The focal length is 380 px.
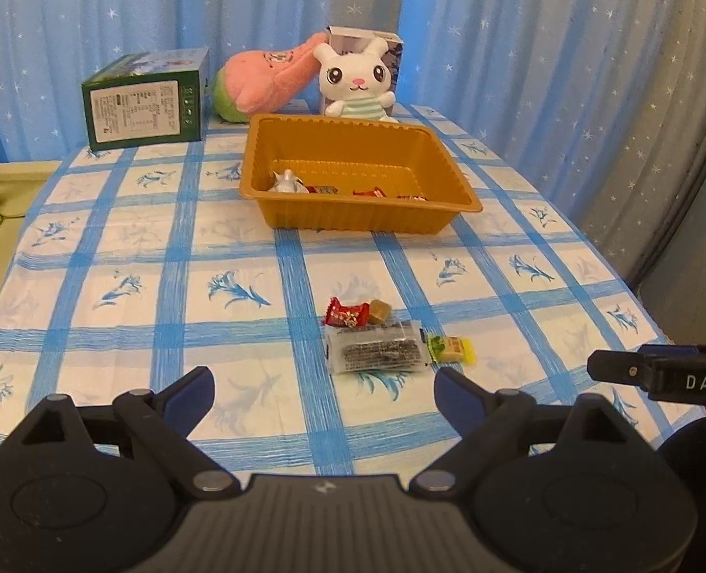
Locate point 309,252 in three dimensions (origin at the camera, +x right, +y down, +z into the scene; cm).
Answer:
(-4.8, -3.8, 41.7)

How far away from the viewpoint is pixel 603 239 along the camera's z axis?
1.208 m

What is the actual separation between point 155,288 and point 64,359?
119 millimetres

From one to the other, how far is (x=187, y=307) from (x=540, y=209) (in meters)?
0.556

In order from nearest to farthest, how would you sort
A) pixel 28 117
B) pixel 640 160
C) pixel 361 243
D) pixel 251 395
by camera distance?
pixel 251 395, pixel 361 243, pixel 28 117, pixel 640 160

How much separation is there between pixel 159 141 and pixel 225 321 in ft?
1.349

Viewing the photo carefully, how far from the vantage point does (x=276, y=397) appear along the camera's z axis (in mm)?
286

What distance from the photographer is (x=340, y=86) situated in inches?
22.61

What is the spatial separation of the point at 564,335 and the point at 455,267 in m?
0.153

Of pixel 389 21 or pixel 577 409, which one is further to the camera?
pixel 389 21

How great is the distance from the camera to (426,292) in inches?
15.77

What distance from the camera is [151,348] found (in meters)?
0.293

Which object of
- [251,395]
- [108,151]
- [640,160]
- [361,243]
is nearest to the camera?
[251,395]

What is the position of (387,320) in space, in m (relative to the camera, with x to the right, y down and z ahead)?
(0.033, 0.032, 0.361)

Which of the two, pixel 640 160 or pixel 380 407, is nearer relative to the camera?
pixel 380 407

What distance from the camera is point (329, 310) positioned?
338mm

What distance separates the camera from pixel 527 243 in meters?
0.500

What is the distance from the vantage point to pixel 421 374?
32.3 cm

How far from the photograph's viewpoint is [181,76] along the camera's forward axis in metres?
0.490

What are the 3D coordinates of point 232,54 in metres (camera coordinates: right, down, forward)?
(-0.289, -0.575, 0.781)

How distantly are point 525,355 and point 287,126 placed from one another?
434 mm

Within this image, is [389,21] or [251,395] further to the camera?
[389,21]
